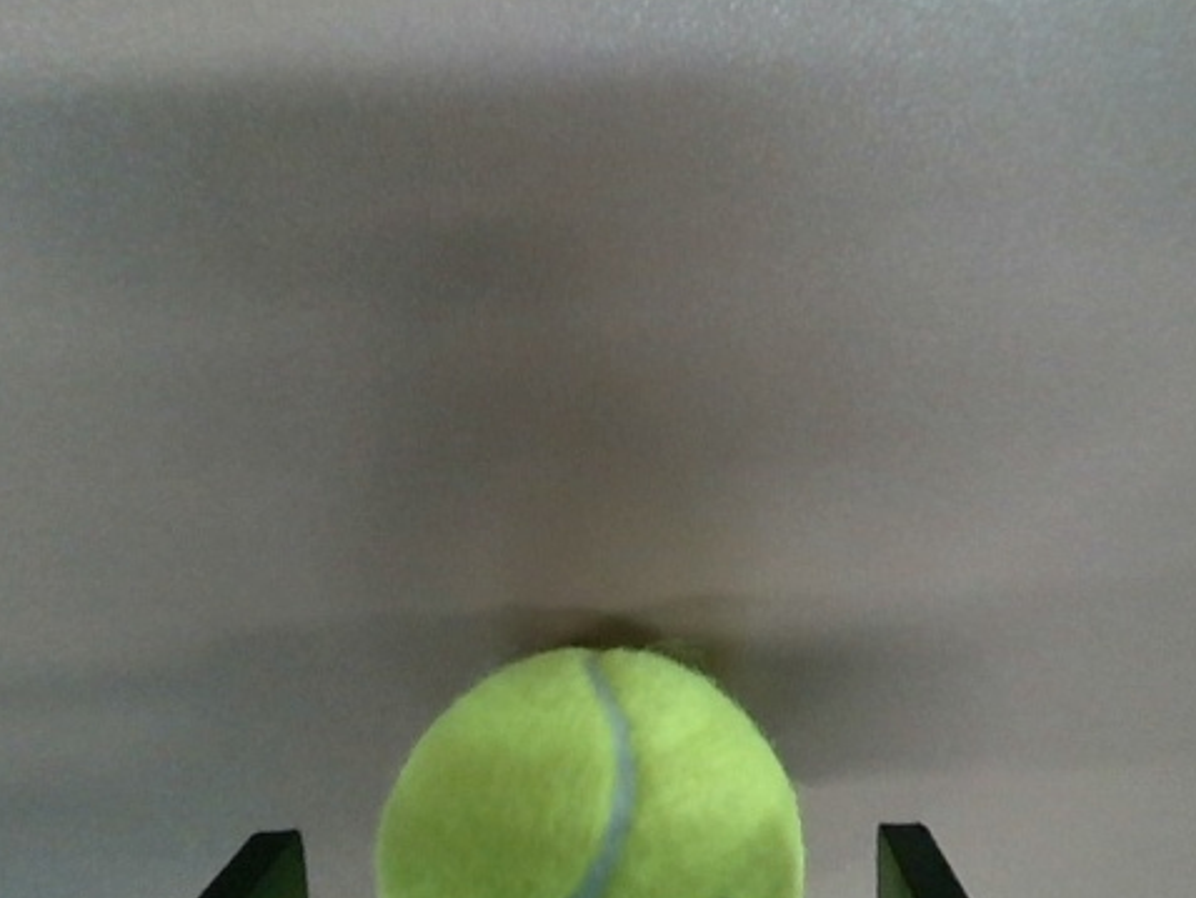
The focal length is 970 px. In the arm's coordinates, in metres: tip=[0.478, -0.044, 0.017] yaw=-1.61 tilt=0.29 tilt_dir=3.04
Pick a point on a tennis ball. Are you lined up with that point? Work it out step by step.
Tennis ball: at (591, 861)
Where the gripper would land: (592, 844)
Gap right in the image ≈ 0.003 m
Gap up in the image ≈ 0.025 m
Image right, in the arm's axes = (cos(yaw), sin(yaw)) = (cos(-1.61), sin(-1.61)) = (-0.039, -0.999)
Image up, in the arm's axes = (-sin(yaw), cos(yaw)) = (0.999, -0.039)
Move = gap right × image right + gap up × image up = 0.003 × (-0.039, -0.999) + 0.025 × (0.999, -0.039) = (0.025, -0.004) m
Target = tip + move = (0.478, -0.044) + (0.025, -0.004) = (0.503, -0.048) m
Length of the move = √(0.025² + (-0.004)²) = 0.025 m
Lined up (within 0.02 m)? 0.025 ≥ 0.02, so no
